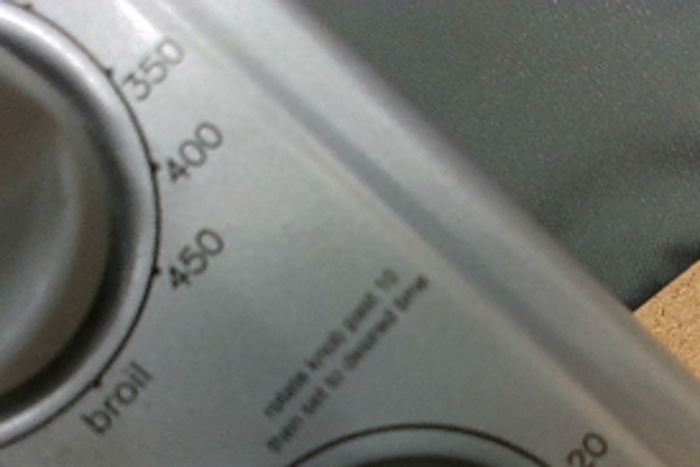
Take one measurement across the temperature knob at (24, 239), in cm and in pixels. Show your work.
Physical span ≈ 2.7 cm
Endpoints: (24, 67), (24, 381)
Apparent span = 381 - 67 = 314 px
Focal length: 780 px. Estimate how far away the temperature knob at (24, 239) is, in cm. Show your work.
Depth = focal length * physical span / apparent span = 780 * 2.7 / 314 = 6.7 cm
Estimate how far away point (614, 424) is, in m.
0.076
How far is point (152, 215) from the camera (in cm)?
7.1
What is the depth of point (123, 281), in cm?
7.1
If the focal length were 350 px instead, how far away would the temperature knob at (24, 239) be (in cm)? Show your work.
Depth = focal length * physical span / apparent span = 350 * 2.7 / 314 = 3.0 cm
